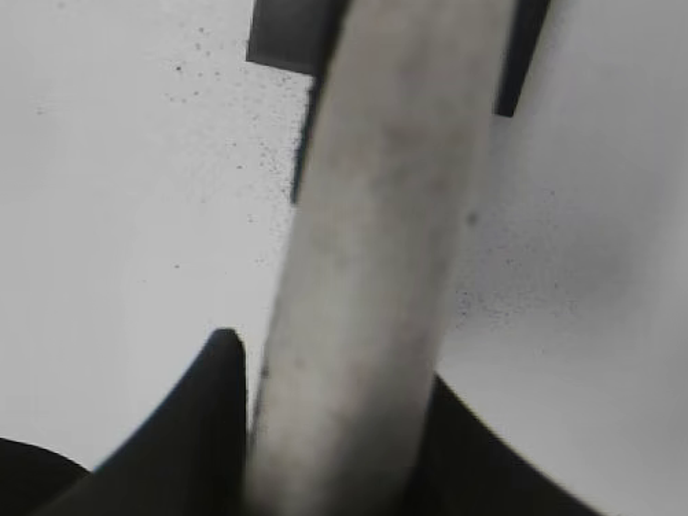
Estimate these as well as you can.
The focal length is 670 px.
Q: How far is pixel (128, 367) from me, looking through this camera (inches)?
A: 9.5
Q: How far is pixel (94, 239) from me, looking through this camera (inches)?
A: 8.7
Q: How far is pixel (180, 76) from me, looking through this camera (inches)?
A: 7.8
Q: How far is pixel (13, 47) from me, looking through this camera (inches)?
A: 7.8
